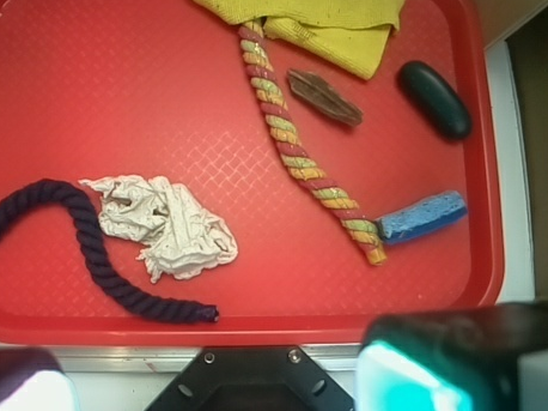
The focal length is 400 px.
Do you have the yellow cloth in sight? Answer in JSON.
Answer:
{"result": true}
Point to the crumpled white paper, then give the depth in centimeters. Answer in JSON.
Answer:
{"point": [168, 228], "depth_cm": 26.1}
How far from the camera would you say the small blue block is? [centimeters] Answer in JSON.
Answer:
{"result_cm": 29.1}
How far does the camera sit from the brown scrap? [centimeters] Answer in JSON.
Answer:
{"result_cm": 29.9}
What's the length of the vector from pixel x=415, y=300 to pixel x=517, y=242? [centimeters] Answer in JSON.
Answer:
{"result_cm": 10.0}
